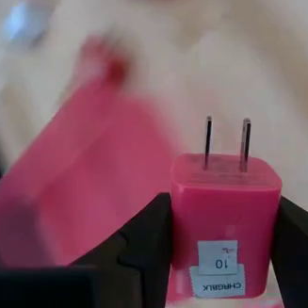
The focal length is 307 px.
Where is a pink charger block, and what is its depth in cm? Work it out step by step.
Location: (225, 205)
Endpoints: (172, 208), (277, 212)
Size in pixels = √((277 - 172)² + (212 - 208)²) = 105 px
True size ≈ 3.1 cm
Distance from the camera = focal length × true size / size in pixels = 307 × 3.1 / 105 = 9.1 cm
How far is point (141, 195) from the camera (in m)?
0.32
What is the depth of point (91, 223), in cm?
36.0
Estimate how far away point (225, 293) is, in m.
0.09
